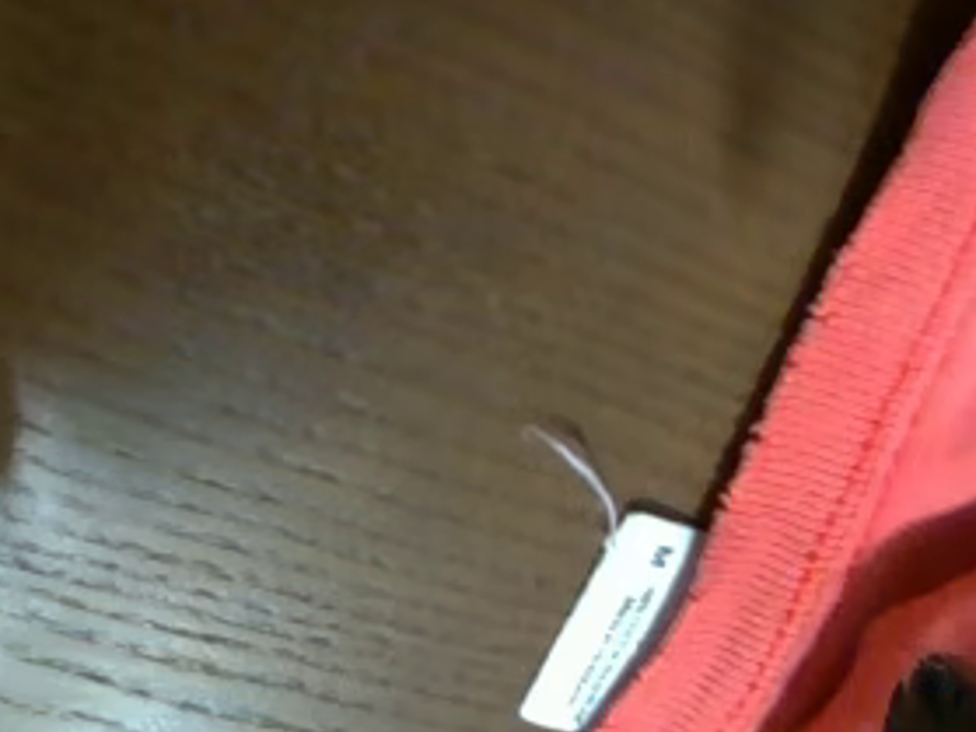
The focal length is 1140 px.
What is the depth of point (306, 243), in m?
0.122
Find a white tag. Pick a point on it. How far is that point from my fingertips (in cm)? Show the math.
Where the fingertips would meet: at (392, 720), depth: about 9.5 cm
White tag: at (631, 590), depth: about 14.5 cm
Forward = object depth - fingertip depth = 14.5 - 9.5 = 5.0 cm
Right of the fingertips: about 3.0 cm
Down from the fingertips: about 0.1 cm
Distance = sqrt(forward^2 + right^2 + down^2) = sqrt(5.0^2 + 3.0^2 + 0.1^2) = 5.8 cm
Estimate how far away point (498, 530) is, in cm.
13.9
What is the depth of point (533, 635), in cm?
14.6
